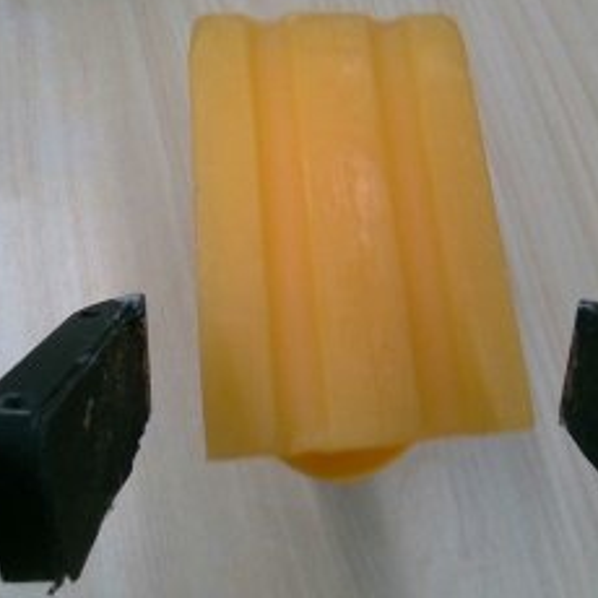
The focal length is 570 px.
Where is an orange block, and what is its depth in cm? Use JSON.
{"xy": [360, 336], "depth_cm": 12.2}
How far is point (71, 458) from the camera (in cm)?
7.0
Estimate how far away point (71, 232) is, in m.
0.212
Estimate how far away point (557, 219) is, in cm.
23.1
